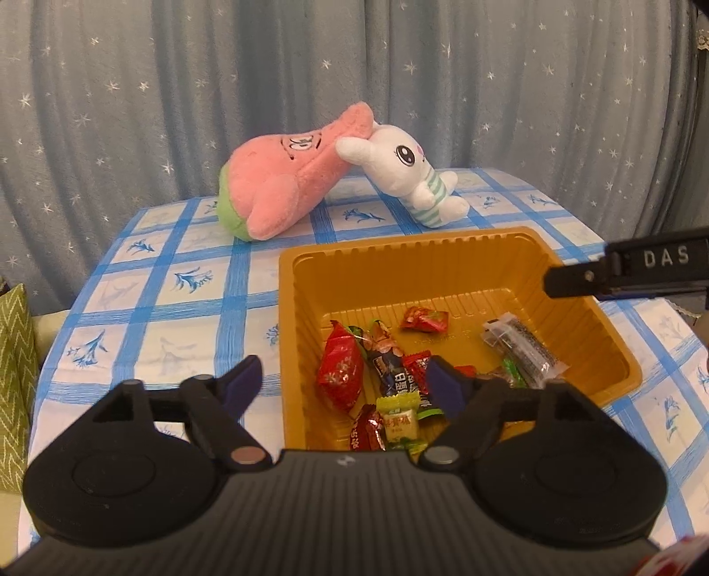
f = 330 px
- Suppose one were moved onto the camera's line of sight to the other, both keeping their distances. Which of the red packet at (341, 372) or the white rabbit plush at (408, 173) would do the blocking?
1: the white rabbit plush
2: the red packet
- 2: the red packet
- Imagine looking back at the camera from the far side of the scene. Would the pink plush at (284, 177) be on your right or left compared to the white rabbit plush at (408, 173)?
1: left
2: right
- 2: right
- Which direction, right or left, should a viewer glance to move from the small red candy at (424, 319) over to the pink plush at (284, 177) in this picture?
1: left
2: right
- 1: left
